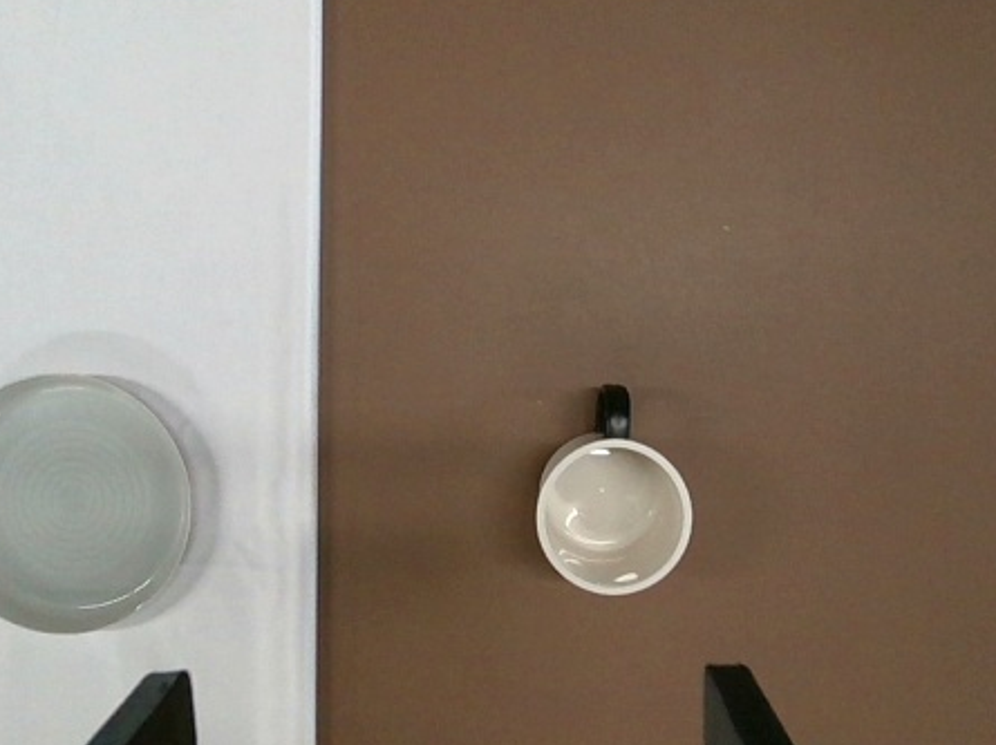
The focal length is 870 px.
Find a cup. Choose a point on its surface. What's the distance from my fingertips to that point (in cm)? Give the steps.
Where the fingertips would meet: at (450, 683), depth ≈ 16.4 cm
Cup: at (614, 504), depth ≈ 60.9 cm
Forward = object depth − fingertip depth = 60.9 − 16.4 = 44.5 cm
Right of the fingertips ≈ 8.6 cm
Down from the fingertips ≈ 3.6 cm
Straight-line distance = √(forward² + right² + down²) = √(44.5² + 8.6² + 3.6²) = 45.5 cm
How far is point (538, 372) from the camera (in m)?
0.61
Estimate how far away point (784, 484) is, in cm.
60.8
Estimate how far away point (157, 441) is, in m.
0.61
